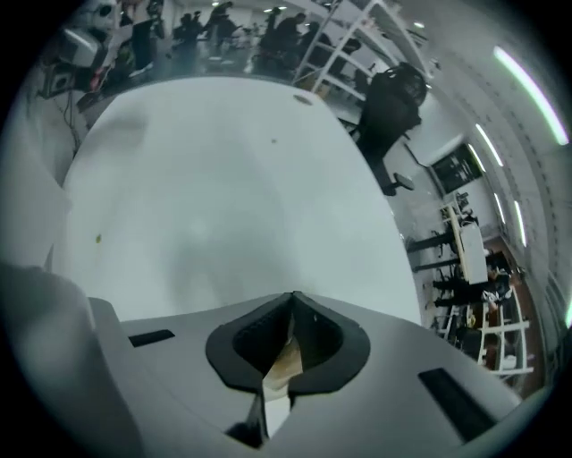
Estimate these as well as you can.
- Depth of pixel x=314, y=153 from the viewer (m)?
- 0.219 m or so.
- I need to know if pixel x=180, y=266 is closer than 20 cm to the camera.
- Yes
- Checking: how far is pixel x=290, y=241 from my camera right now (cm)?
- It's about 15.2 cm away.
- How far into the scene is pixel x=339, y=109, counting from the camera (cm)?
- The camera is 191.0 cm from pixel x=339, y=109.
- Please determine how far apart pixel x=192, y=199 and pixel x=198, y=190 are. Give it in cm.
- About 1.2 cm, straight-line.
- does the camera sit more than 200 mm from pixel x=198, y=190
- No
